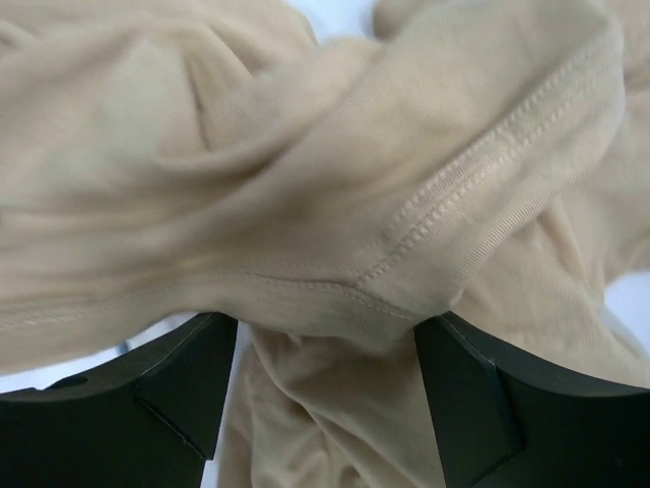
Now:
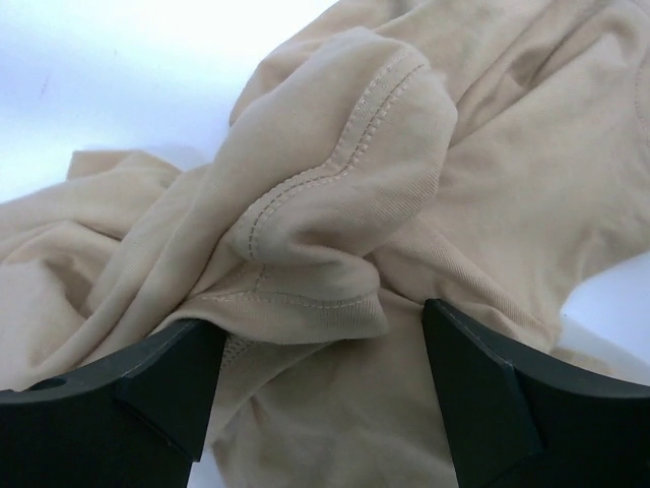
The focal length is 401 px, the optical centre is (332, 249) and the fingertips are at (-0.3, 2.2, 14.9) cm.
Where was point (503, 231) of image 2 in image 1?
[594, 195]
